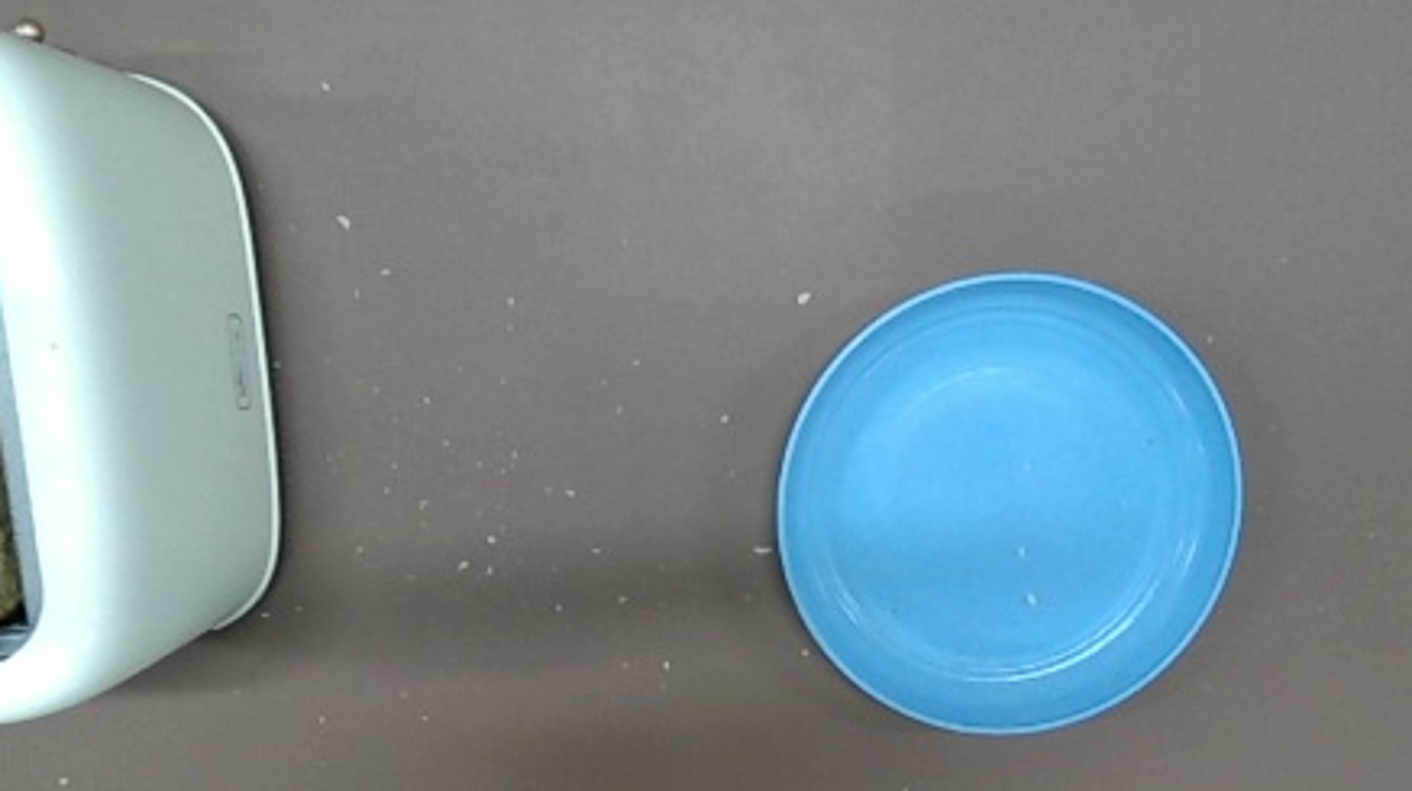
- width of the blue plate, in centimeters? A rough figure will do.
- around 20 centimetres
